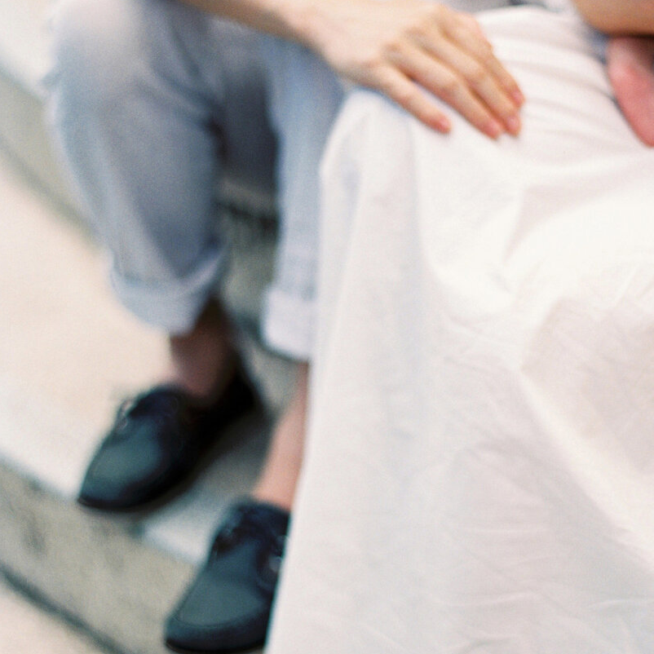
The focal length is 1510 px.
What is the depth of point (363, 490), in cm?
111.4
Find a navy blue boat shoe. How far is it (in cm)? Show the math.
Position in the image: (161, 443)
Opposite edges: (77, 501), (250, 382)
Span in the image = sqrt((250 - 77)**2 + (501 - 382)**2) = 210 px
True span ~ 19.5 cm
Distance from the camera = focal length * true span / span in the image = 1510 * 19.5 / 210 = 140.2 cm
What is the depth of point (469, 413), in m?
1.03
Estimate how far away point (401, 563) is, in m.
1.10
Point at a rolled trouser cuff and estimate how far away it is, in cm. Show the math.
Position in the image: (170, 294)
Opposite edges: (124, 307), (218, 280)
Span in the image = sqrt((218 - 124)**2 + (307 - 280)**2) = 98 px
True span ~ 9.1 cm
Distance from the camera = focal length * true span / span in the image = 1510 * 9.1 / 98 = 140.2 cm
